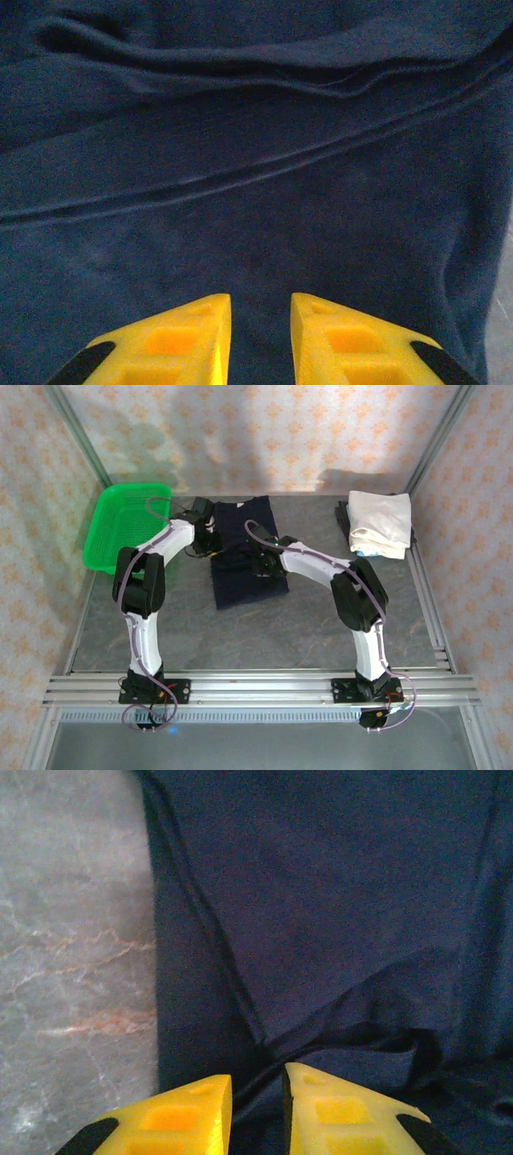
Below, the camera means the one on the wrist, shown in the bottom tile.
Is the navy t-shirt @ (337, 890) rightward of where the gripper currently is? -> yes
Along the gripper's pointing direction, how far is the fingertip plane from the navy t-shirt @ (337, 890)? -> About 44 millimeters.
